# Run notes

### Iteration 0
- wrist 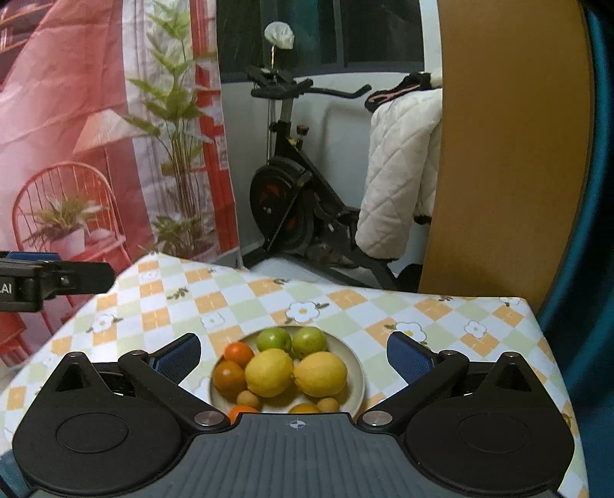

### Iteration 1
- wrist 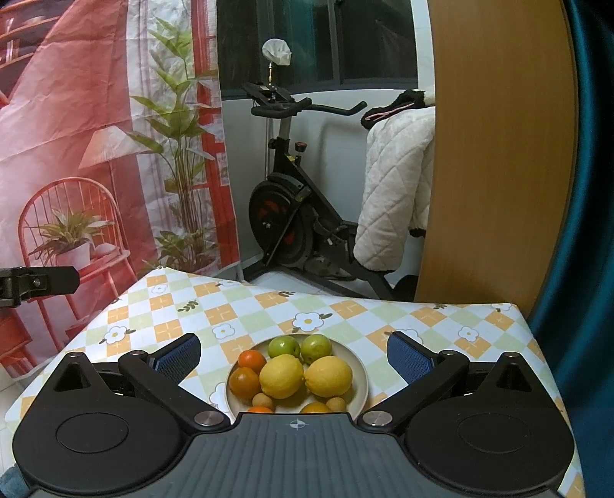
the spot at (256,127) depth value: 153cm
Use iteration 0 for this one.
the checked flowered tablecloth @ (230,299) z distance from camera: 52cm
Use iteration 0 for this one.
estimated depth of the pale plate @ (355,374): 34cm
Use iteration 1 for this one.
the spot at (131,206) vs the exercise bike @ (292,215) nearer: the spot at (131,206)
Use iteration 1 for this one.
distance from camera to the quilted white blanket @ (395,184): 74cm
